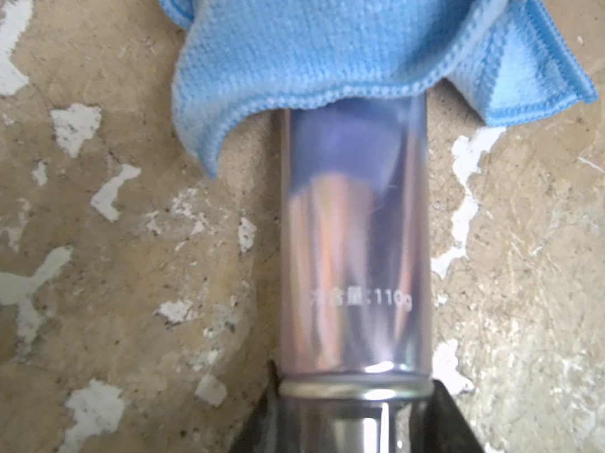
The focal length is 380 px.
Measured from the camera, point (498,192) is 120 mm away.
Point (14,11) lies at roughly 129 mm from the camera.
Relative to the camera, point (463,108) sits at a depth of 125 mm.
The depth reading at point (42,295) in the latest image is 113 mm.
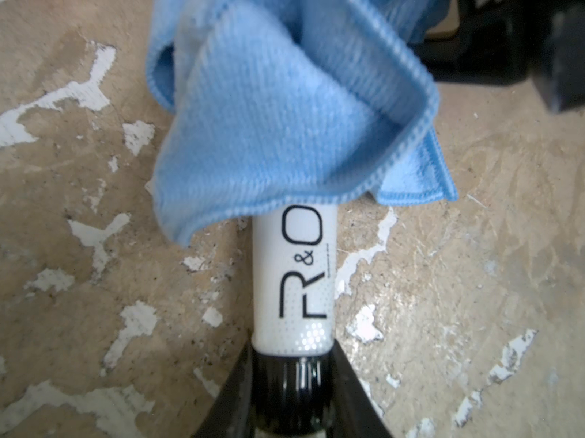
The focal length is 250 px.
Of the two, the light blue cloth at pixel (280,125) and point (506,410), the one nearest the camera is the light blue cloth at pixel (280,125).
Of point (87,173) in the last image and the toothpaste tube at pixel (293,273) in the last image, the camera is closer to the toothpaste tube at pixel (293,273) in the last image.
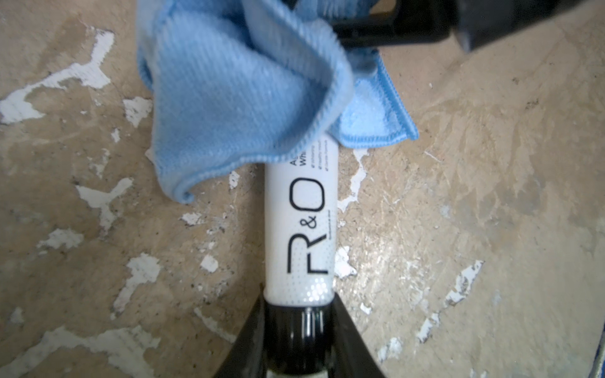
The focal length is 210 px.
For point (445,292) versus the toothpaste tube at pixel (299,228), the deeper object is point (445,292).
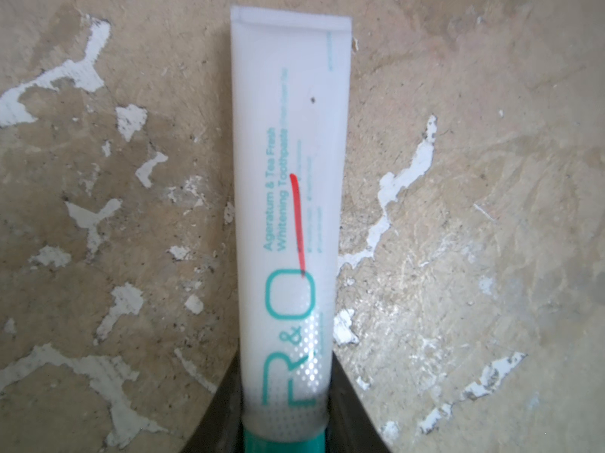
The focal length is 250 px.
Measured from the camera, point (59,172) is 103 mm away.
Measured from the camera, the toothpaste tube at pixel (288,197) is 81 mm away.
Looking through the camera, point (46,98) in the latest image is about 104 mm away.
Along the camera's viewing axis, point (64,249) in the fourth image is 101 mm out.
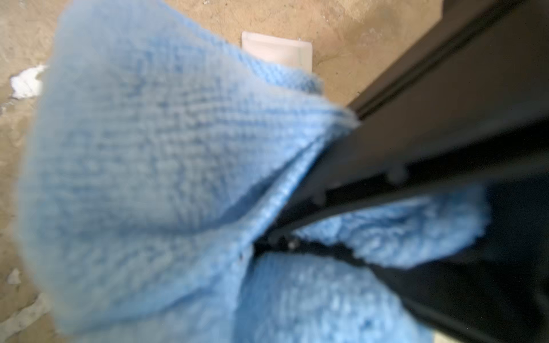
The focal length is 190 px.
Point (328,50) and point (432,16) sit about 128 mm from each other.
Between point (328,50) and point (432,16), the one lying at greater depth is point (432,16).
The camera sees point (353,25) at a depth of 158 mm.
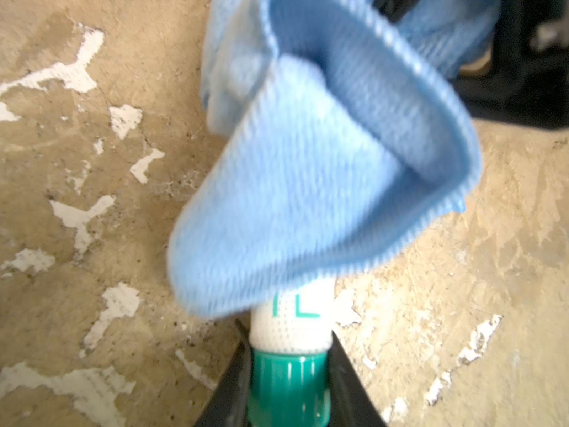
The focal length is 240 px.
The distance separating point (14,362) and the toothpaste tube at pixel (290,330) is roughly 98 mm.
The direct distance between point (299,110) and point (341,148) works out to 14 mm.
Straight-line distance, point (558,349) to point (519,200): 79 mm.
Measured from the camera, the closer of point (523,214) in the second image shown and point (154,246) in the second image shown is point (154,246) in the second image shown.
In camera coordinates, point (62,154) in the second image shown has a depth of 104 mm.
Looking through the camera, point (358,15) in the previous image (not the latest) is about 162 mm away.
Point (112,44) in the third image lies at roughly 113 mm from the camera.
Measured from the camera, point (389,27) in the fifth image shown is 167 mm away.
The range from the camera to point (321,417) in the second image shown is 67 mm.
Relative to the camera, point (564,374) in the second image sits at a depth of 120 mm.
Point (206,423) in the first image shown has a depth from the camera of 108 mm.
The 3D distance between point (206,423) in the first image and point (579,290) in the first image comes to 119 mm.
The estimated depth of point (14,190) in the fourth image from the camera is 99 mm.
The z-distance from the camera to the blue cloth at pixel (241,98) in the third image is 70 mm.
